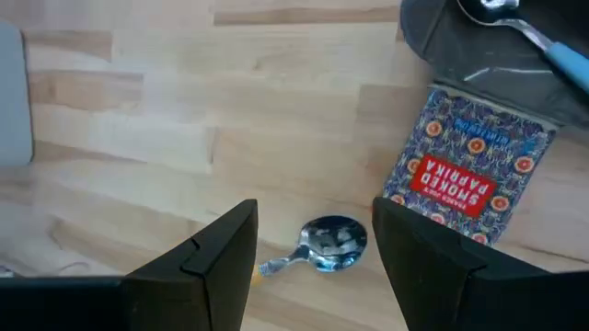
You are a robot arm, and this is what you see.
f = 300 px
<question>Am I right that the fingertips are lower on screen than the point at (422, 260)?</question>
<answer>no</answer>
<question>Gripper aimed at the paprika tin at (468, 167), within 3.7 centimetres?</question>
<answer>no</answer>
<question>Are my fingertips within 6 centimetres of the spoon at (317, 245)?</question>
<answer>no</answer>
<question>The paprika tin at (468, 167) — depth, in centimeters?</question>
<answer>17.2 centimetres</answer>
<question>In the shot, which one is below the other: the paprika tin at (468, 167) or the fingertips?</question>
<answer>the fingertips</answer>
